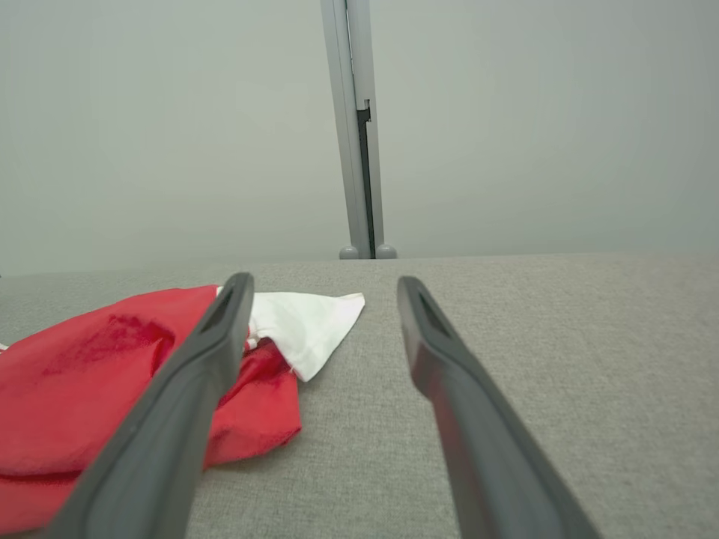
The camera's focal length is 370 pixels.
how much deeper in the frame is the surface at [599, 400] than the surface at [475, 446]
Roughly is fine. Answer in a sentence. How much farther the surface at [599, 400] is than the surface at [475, 446] from the camera: 15cm.
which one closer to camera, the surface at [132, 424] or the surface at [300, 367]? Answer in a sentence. Between the surface at [132, 424] and the surface at [300, 367], the one more in the foreground is the surface at [132, 424].
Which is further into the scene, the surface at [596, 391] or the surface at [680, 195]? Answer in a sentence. Of the surface at [596, 391] and the surface at [680, 195], the one farther from the camera is the surface at [680, 195].
